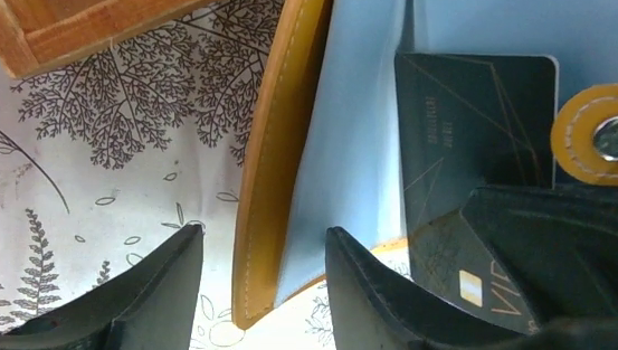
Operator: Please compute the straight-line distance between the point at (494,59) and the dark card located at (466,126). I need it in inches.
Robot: About 0.8 inches.
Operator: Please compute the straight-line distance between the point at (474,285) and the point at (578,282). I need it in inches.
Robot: About 1.5 inches.
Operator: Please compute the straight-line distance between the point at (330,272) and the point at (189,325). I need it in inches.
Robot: About 1.6 inches.
